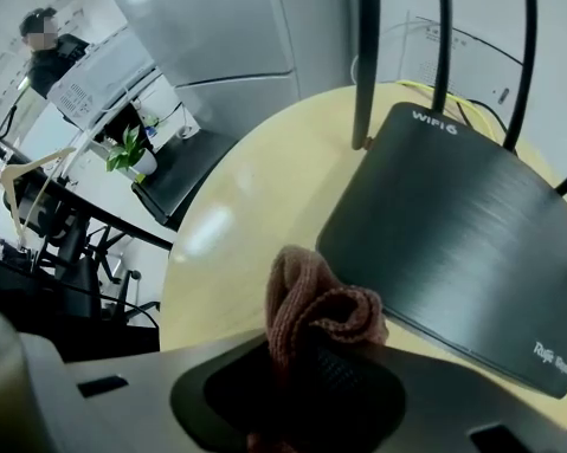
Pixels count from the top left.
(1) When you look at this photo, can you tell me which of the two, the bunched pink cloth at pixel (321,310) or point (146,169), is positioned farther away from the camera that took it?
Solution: Point (146,169), I'd say.
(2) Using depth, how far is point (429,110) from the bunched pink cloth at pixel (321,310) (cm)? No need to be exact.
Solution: They're about 18 centimetres apart.
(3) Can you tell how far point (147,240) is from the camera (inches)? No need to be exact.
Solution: Around 30 inches.
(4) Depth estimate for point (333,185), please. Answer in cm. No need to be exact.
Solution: That's 15 centimetres.
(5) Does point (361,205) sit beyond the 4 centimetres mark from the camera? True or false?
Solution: true
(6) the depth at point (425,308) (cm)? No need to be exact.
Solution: Estimated at 6 centimetres.
